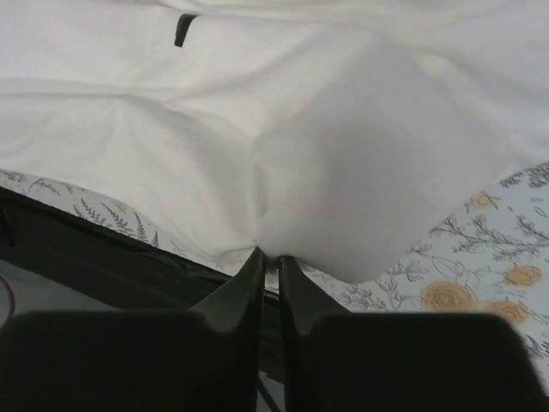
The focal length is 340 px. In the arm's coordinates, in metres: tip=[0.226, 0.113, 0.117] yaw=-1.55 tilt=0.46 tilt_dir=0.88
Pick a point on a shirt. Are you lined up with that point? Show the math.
Shirt: pixel (283, 129)
Spot straight below the gripper: (293, 215)
Offset right in the image ≈ -0.023 m
Offset up in the image ≈ 0.027 m
Image right, in the arm's axes = (cos(yaw), sin(yaw)) = (cos(-1.55), sin(-1.55)) = (0.021, -1.000)
Image up, in the arm's axes = (-sin(yaw), cos(yaw)) = (1.000, 0.021)
Move = offset right * image right + offset up * image up = -0.023 * (0.021, -1.000) + 0.027 * (1.000, 0.021) = (0.027, 0.024) m
Target = tip + move = (0.226, 0.113) + (0.027, 0.024) = (0.253, 0.137) m
Length of the move = sqrt(0.027^2 + 0.024^2) = 0.036 m
Lined up (within 0.02 m)? 0.036 >= 0.02, so no
